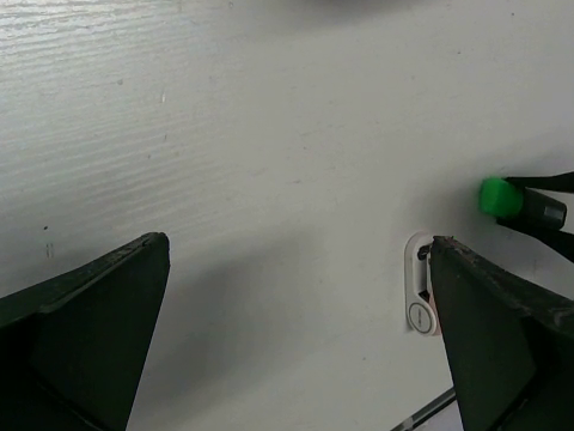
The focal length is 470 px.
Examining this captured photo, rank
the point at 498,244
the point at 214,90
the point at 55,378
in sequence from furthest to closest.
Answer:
the point at 498,244 → the point at 214,90 → the point at 55,378

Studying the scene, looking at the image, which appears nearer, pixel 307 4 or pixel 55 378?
pixel 55 378

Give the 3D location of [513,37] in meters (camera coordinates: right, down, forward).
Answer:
(0.165, -0.129, 0.326)

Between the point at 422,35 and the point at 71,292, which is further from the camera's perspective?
the point at 422,35

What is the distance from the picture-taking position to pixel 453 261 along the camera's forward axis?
12.1 centimetres

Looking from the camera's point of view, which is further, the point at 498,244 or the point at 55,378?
the point at 498,244

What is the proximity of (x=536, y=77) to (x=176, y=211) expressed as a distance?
29.2 centimetres

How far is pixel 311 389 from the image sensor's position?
0.29m

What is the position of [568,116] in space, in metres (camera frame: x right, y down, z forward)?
(0.237, -0.083, 0.376)

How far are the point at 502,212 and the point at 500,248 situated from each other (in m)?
0.04

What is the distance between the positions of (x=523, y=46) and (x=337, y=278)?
0.22 m

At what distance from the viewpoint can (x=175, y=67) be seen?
217mm

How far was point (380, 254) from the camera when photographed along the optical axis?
30.0cm

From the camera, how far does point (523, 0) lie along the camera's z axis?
0.32 meters

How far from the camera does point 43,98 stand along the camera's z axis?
194 millimetres

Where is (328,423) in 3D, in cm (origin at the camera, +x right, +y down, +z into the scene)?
(2.7, 13.3, 30.5)

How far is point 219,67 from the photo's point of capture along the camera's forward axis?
22.7 centimetres

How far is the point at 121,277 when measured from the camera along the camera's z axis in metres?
0.12

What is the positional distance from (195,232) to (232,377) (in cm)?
8.6

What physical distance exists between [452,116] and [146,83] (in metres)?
0.20

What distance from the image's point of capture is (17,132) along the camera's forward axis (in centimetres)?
19.2

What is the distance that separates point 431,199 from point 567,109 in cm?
16.8

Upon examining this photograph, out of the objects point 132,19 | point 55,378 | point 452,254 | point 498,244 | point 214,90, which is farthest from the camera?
point 498,244
